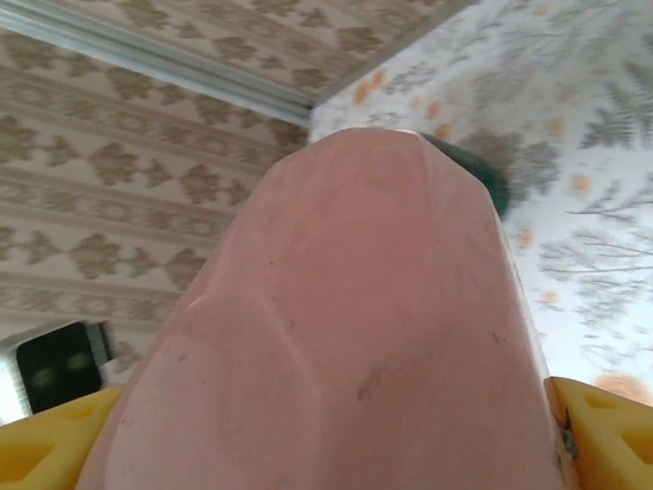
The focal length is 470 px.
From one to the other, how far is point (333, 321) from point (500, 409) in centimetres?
2.6

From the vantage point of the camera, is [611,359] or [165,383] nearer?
[165,383]

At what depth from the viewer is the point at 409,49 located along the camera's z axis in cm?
58.3

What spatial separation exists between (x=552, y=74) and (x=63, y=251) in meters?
0.646

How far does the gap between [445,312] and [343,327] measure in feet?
0.050

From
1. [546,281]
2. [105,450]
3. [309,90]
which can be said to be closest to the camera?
[105,450]

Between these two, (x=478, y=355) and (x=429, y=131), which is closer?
(x=478, y=355)

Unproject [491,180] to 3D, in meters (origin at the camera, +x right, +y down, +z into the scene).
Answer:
(0.142, -0.056, 0.397)

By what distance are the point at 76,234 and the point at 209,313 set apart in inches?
27.16

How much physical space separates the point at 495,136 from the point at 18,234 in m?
0.620

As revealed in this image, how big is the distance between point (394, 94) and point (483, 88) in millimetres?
156

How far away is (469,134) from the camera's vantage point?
18.50 inches

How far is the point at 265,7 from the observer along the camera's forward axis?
610mm

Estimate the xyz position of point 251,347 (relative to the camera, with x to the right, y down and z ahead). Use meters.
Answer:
(-0.010, 0.014, 0.064)

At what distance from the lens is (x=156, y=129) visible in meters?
0.735

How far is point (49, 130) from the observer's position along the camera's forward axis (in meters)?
0.659

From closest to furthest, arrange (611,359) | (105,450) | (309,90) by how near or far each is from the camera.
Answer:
(105,450) < (611,359) < (309,90)

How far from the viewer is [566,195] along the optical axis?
1.205 ft

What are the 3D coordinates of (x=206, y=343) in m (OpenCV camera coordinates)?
(-0.017, 0.014, 0.067)

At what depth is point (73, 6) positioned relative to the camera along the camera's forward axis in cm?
64.2

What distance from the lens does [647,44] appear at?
33.0 cm

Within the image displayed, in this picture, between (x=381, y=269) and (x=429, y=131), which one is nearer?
(x=381, y=269)

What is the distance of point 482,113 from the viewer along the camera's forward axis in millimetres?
460
